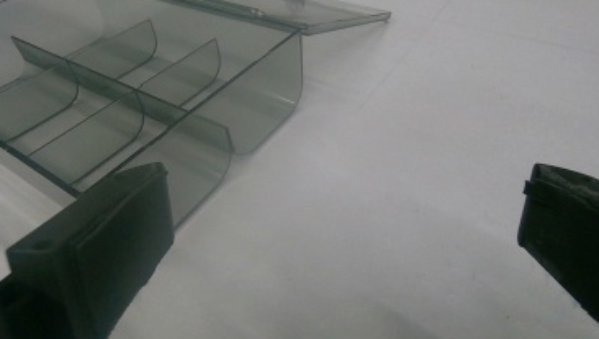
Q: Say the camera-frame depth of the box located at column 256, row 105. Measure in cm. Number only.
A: 16.4
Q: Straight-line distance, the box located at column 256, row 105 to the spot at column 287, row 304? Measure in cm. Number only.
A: 8.7
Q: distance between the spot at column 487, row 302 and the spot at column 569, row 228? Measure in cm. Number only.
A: 6.3
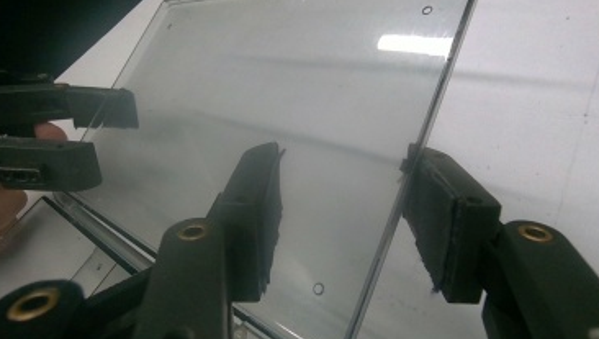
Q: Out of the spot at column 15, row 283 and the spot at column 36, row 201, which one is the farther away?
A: spot at column 36, row 201
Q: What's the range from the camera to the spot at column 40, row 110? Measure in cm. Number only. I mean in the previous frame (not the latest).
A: 21.1
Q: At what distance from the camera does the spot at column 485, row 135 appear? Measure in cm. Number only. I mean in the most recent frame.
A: 15.2
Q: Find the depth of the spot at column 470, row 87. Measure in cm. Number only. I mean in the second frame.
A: 17.1
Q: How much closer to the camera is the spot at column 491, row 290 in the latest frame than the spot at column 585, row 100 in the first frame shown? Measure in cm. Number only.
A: 12.3
